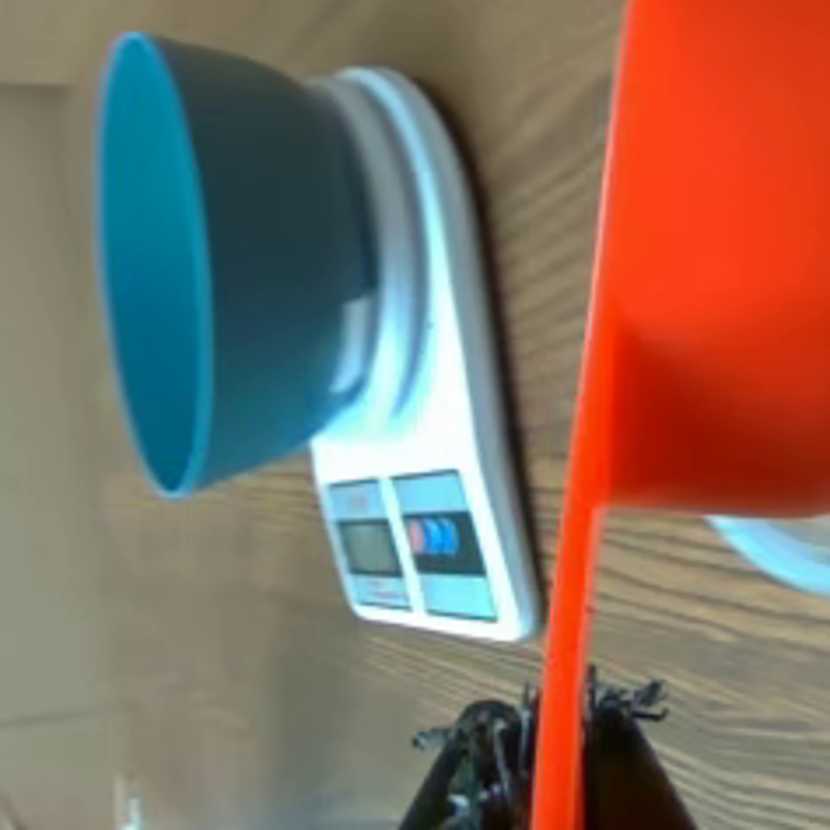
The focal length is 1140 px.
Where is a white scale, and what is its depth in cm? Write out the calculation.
Location: (418, 453)
Endpoints: (353, 72), (440, 629)
Apparent size = √((440 − 353)² + (629 − 72)²) = 564 px
Physical size ≈ 21.0 cm
Depth = focal length × physical size ÷ apparent size = 1140 × 21.0 ÷ 564 = 42.4 cm
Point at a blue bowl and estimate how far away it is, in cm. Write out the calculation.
Location: (229, 211)
Endpoints: (234, 57), (234, 471)
Apparent size = 471 − 57 = 414 px
Physical size ≈ 13.6 cm
Depth = focal length × physical size ÷ apparent size = 1140 × 13.6 ÷ 414 = 37.4 cm
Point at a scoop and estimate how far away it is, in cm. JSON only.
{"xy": [821, 19], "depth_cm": 8.8}
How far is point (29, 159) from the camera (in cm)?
110.3
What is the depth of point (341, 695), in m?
0.57
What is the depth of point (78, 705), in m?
1.10
